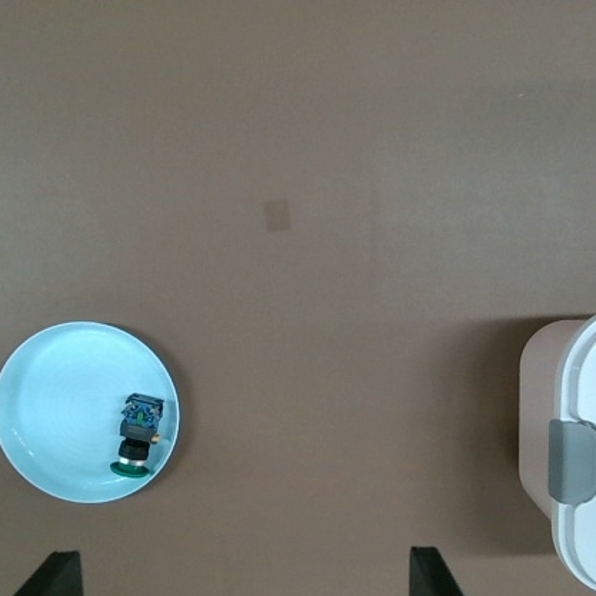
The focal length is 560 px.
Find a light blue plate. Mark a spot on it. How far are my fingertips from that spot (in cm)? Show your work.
Where the fingertips would meet: pixel (249, 558), depth ~ 16.4 cm
Light blue plate: pixel (62, 389), depth ~ 56.1 cm
Forward = object depth - fingertip depth = 56.1 - 16.4 = 39.7 cm
Right of the fingertips ~ -21.6 cm
Down from the fingertips ~ -2.1 cm
Straight-line distance = sqrt(forward**2 + right**2 + down**2) = sqrt(39.7**2 + (-21.6)**2 + (-2.1)**2) = 45.2 cm
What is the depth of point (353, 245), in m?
0.549
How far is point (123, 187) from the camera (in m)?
0.540
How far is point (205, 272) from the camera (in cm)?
55.1
